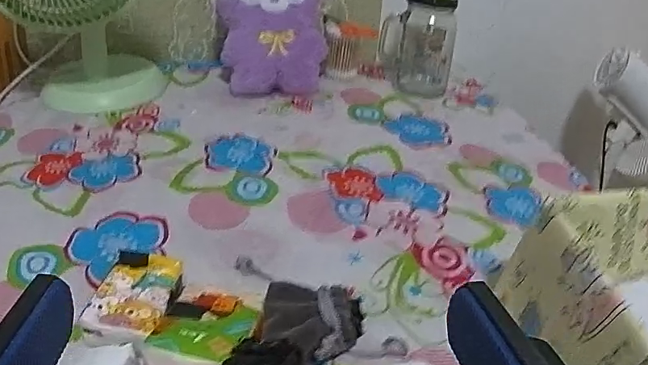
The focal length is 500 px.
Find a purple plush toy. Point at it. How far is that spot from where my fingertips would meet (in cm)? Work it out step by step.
Where the fingertips would meet: pixel (258, 271), depth ≈ 13.1 cm
Purple plush toy: pixel (269, 2), depth ≈ 63.5 cm
Ahead = object depth − fingertip depth = 63.5 − 13.1 = 50.4 cm
Right of the fingertips ≈ 1.3 cm
Down from the fingertips ≈ -21.8 cm
Distance = √(ahead² + right² + down²) = √(50.4² + 1.3² + (-21.8)²) = 54.9 cm
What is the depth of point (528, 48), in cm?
80.4
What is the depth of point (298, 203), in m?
0.443
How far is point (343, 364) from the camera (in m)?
0.288
